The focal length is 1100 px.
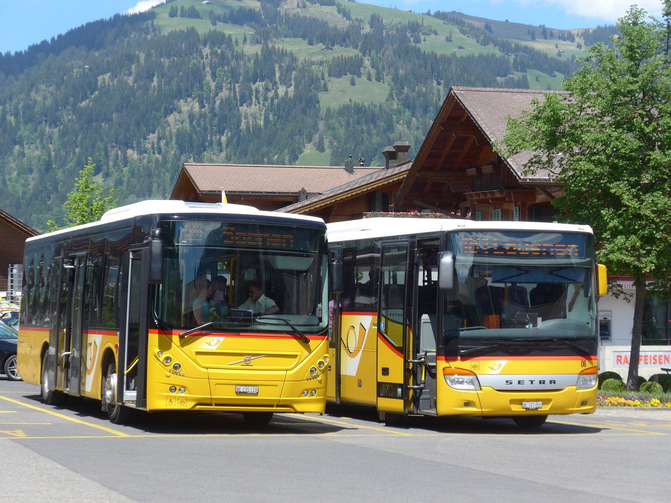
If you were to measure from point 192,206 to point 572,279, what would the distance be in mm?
5405

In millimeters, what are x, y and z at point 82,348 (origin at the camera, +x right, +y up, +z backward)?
(-3798, -1456, -16578)

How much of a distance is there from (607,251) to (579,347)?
8.72 meters

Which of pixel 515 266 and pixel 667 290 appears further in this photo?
pixel 667 290

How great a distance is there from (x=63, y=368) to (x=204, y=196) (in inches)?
1636

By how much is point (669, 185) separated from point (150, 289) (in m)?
13.8

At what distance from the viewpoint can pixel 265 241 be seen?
14328 millimetres

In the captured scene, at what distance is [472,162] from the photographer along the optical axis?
35.3 m

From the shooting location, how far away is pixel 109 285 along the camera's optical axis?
1541 cm

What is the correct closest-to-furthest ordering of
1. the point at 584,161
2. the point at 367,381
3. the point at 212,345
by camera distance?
the point at 212,345, the point at 367,381, the point at 584,161

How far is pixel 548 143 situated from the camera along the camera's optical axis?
24.7 m

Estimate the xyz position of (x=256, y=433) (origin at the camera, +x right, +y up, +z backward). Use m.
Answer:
(-1.03, -2.37, -14.38)

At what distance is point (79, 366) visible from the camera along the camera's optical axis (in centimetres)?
1667

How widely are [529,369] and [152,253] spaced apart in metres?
5.38

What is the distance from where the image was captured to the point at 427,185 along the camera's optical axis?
37.3 meters

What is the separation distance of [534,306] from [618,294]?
445 inches

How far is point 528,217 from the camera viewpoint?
32656 mm

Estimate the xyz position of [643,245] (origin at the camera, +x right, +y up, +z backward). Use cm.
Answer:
(663, 14, -2380)

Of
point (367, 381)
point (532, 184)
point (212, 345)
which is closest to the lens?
point (212, 345)

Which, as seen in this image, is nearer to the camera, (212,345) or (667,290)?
(212,345)

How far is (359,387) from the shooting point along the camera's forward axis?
16.8 meters

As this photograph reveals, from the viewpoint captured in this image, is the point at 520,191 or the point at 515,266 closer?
the point at 515,266

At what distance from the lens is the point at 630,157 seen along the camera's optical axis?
2406 centimetres
